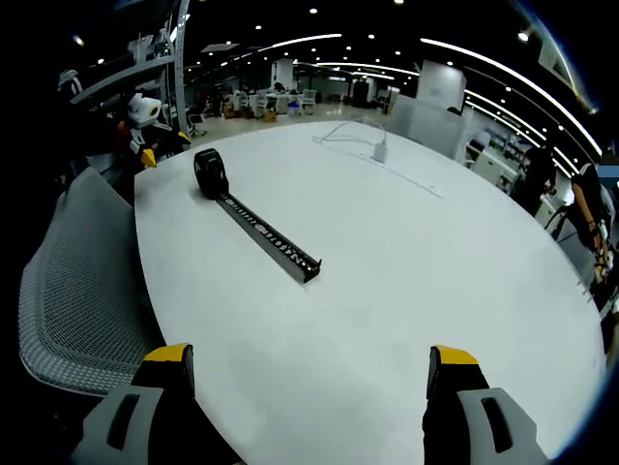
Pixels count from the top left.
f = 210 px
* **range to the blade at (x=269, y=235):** 259 mm.
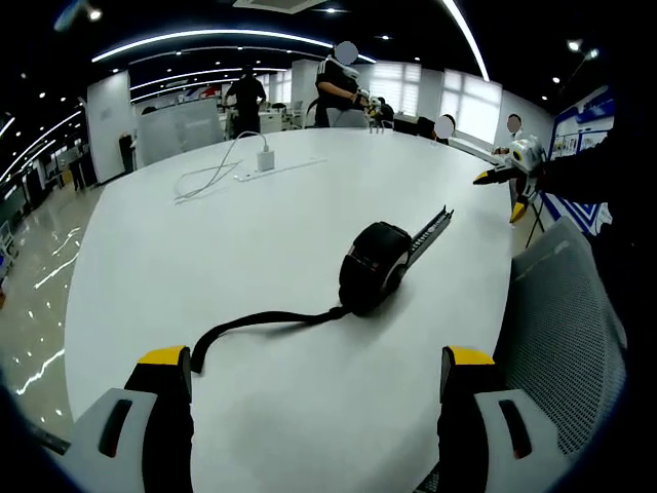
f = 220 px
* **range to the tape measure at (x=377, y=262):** 178 mm.
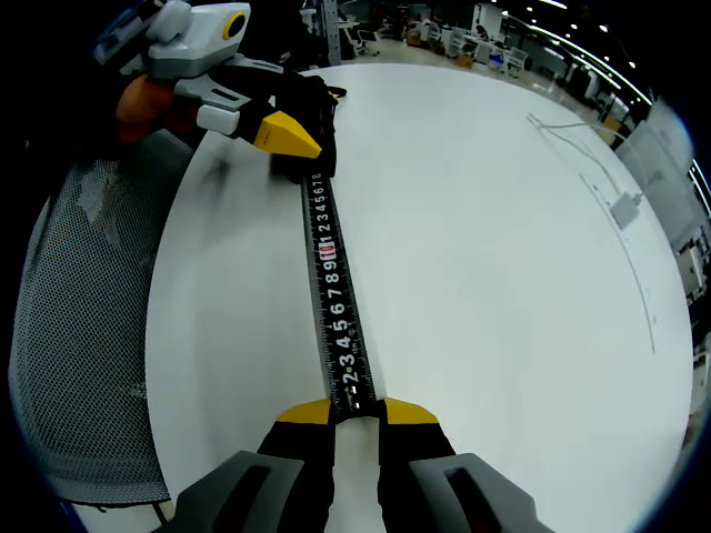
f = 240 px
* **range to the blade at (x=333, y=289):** 133 mm.
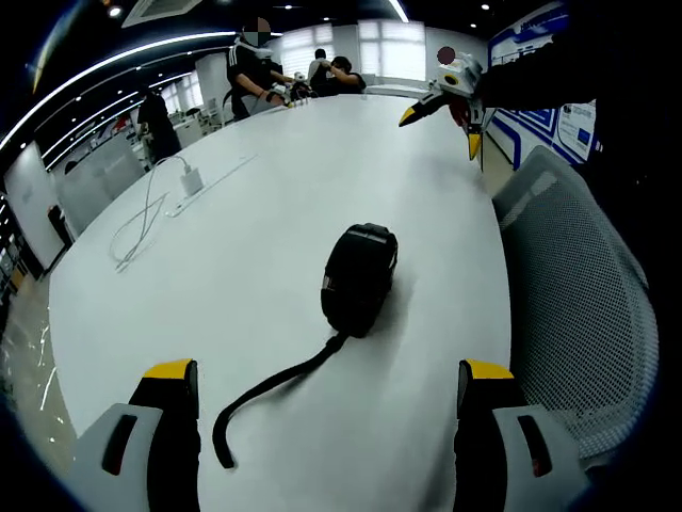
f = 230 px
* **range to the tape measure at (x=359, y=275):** 152 mm.
